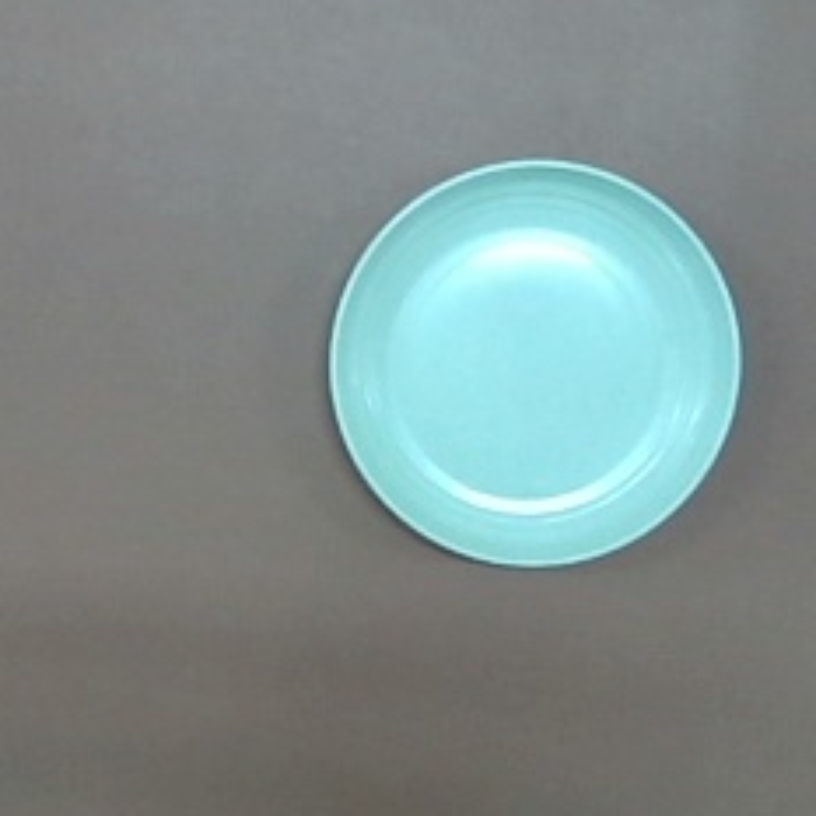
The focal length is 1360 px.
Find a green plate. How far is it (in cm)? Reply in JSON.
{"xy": [537, 358], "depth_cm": 67.5}
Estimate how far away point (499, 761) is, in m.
0.701
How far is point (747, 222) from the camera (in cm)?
67.1
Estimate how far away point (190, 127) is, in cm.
67.8
